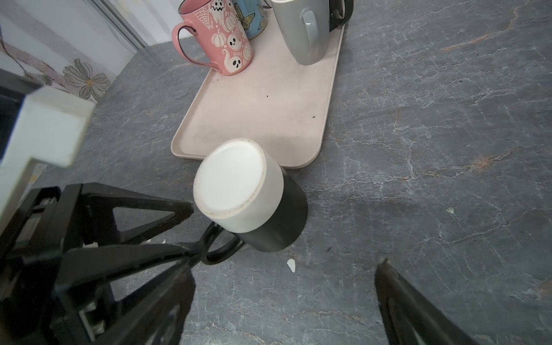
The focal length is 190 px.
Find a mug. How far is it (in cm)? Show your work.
Position in the image: (211, 22)
Endpoints: (172, 37), (247, 37)
Apparent span = 247 − 172 = 75 px
Real span ≈ 13.0 cm
Depth = focal length × real span ÷ apparent span = 190 × 13.0 ÷ 75 = 32.9 cm
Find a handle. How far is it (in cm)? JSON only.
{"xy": [187, 24], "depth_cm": 31.7}
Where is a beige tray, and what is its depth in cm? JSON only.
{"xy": [267, 104], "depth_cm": 32.8}
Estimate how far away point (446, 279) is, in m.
0.166
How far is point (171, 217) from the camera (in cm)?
18.8
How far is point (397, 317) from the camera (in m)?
0.083
